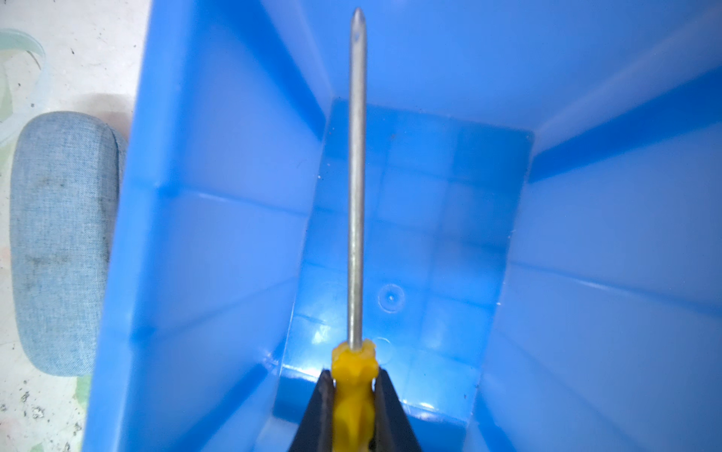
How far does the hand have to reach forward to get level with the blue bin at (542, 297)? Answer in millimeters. 30 millimeters forward.
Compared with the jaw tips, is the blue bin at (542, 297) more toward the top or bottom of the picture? The blue bin at (542, 297) is closer to the top edge than the jaw tips.
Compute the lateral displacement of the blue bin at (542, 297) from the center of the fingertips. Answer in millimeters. Best guess: 88 millimeters right.
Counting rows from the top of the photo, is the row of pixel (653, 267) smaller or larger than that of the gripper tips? The row number is smaller for pixel (653, 267).
